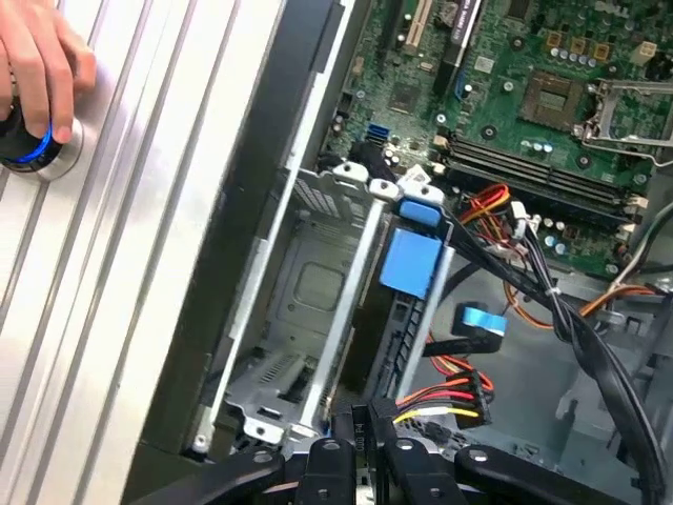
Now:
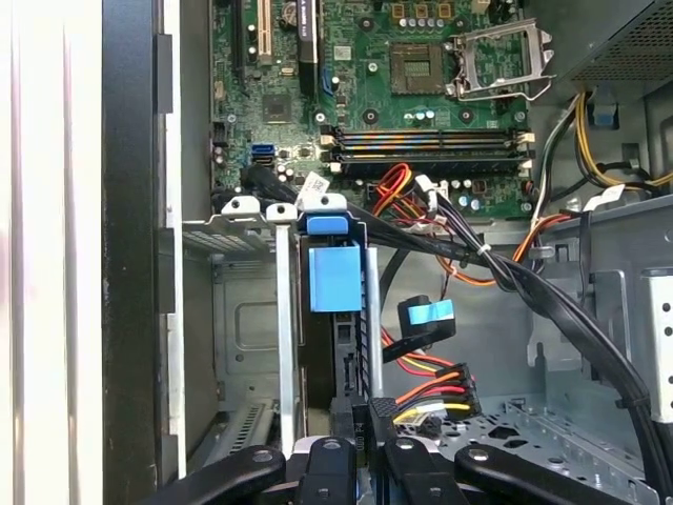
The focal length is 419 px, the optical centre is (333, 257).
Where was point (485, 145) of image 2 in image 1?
[592, 195]
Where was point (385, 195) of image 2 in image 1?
[476, 208]
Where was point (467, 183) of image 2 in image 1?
[560, 225]
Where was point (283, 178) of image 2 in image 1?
[388, 162]
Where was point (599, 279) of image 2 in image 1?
[662, 366]
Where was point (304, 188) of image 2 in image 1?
[405, 177]
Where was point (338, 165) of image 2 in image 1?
[442, 167]
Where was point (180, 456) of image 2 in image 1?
[229, 360]
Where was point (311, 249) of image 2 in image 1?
[398, 230]
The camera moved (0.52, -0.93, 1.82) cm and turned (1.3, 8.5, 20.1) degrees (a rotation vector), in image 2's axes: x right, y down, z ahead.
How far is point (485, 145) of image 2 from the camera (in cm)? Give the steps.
In image 1: (592, 195)
Lens distortion: small
Without the rotation = (592, 195) rotated by (-1.3, -8.5, -20.1) degrees = (481, 140)
Shift in y = 140 - 145 = -5 px, too small to triangulate
Depth: about 31.7 cm
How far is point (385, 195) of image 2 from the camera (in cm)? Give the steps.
In image 1: (476, 208)
Lens distortion: small
Without the rotation = (476, 208) rotated by (-1.3, -8.5, -20.1) degrees = (388, 185)
Shift in y = 185 - 195 = -10 px
Pixels from centre = 185 - 257 = -72 px
Depth = (focal length * move down - pixels from centre * move ahead) / shift = (419 * (-0.93) - (-72) * 1.82) / (-10) = (-389.67 - (-131.04)) / (-10) = -258.63 / (-10) = 25.9 cm
